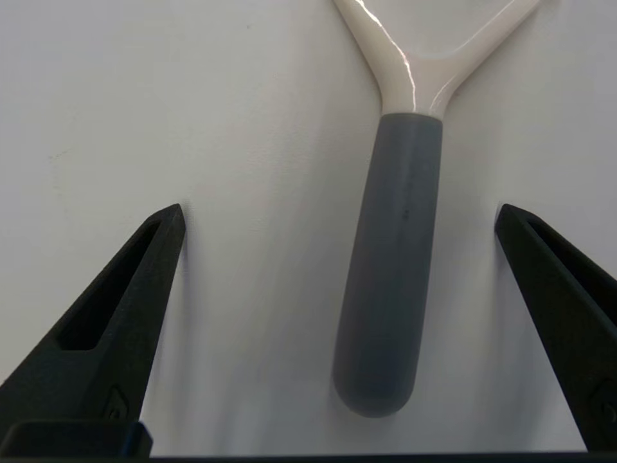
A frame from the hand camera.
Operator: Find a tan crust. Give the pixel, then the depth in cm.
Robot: not in view
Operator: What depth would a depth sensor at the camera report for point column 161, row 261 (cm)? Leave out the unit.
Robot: 10.1
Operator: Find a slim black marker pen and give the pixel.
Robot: not in view
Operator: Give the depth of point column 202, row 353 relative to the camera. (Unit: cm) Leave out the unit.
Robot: 13.4
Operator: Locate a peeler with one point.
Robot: column 391, row 270
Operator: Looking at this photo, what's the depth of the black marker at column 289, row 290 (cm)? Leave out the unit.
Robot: not in view
